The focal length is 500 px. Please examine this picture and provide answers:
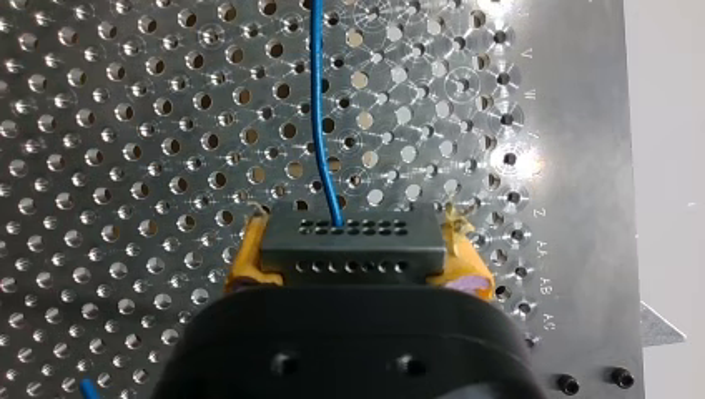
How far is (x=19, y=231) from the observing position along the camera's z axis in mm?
263

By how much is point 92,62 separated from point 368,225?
0.198m

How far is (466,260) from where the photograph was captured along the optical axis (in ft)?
0.390

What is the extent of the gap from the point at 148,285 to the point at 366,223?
18.5cm

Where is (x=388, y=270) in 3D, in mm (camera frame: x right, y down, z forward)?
(9, 15, 115)

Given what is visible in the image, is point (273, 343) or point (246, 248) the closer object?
point (273, 343)

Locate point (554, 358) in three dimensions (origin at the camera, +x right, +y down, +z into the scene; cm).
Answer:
(11.0, 8.3, 27.1)

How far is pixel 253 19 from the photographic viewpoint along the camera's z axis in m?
0.246

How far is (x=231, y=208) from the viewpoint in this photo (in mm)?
260

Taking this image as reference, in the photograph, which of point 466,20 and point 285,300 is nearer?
point 285,300

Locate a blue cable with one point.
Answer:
(318, 125)

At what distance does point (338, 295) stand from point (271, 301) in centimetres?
1.1

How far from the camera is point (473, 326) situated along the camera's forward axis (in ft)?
0.262

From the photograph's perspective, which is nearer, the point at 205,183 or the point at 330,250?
the point at 330,250

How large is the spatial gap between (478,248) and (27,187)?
237mm

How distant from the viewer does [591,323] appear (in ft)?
0.880

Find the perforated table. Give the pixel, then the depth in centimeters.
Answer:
[125,125], 25.4 centimeters

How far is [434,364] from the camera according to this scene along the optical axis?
72 mm

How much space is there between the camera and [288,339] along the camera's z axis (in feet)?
0.253

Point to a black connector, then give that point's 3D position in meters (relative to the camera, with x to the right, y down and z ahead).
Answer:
[350,241], at (0.000, 0.008, 0.115)
